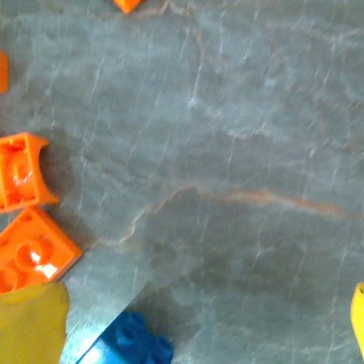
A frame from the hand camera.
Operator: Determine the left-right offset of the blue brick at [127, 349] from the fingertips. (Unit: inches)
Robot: I'd say 1.3in left.
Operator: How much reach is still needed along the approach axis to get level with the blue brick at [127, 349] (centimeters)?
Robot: Around 1.5cm forward.
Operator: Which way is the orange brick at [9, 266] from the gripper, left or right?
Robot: The answer is left.
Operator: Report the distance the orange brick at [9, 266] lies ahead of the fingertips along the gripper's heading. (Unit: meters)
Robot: 0.044m along the approach axis.
